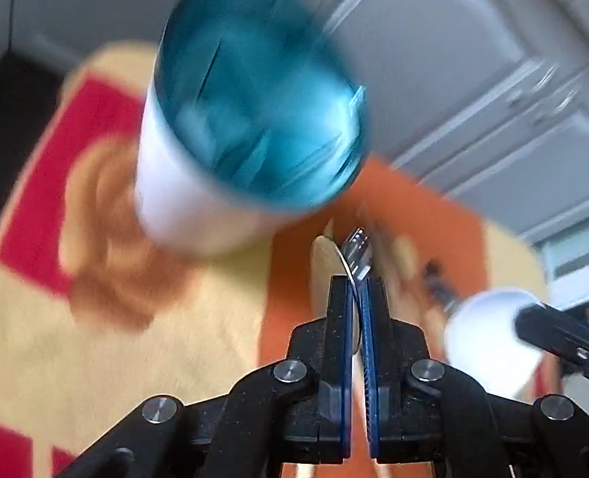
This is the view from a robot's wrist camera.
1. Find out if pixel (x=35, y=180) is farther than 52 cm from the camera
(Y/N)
N.
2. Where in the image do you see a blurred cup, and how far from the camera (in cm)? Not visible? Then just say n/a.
(x=251, y=148), 24.4 cm
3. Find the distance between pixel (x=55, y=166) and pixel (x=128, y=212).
6.1 cm.
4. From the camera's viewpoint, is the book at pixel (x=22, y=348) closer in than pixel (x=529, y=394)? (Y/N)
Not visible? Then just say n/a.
n/a
